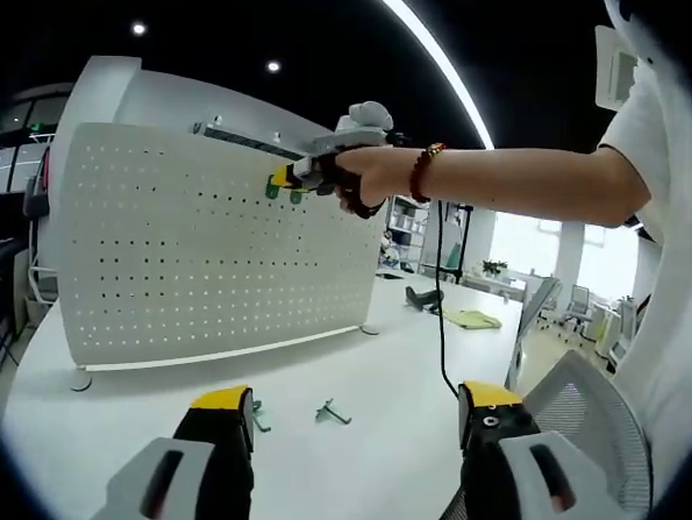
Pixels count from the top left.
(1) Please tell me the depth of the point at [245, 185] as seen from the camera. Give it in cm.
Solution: I'd say 37.1 cm.
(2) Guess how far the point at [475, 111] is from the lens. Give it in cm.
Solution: Somewhere near 201.3 cm.
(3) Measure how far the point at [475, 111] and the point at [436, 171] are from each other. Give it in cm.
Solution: It's about 268.2 cm.
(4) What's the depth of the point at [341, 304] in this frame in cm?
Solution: It's 60.4 cm away.
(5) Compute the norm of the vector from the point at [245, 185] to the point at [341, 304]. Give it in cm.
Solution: Around 36.4 cm, point to point.
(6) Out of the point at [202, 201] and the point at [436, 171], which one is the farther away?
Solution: The point at [202, 201] is the more distant one.
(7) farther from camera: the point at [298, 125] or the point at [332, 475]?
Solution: The more distant is the point at [298, 125].
